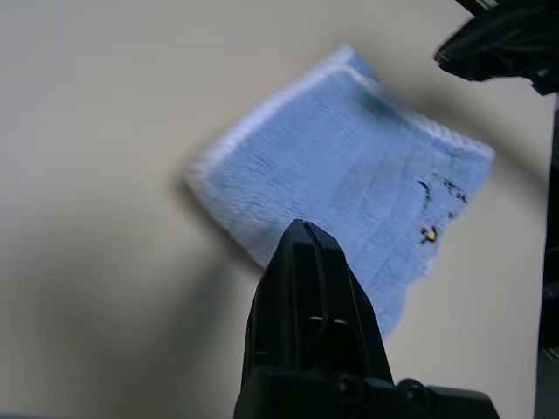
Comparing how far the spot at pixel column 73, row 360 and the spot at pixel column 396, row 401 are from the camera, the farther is the spot at pixel column 73, row 360.
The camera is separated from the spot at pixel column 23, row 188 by 15.7 cm.
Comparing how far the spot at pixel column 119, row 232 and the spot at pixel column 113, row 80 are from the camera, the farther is the spot at pixel column 113, row 80.
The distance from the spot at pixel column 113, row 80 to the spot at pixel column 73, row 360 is 15.7 cm.
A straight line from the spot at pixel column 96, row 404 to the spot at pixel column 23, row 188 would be 10.1 cm long.
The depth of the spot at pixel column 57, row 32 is 20.7 cm.
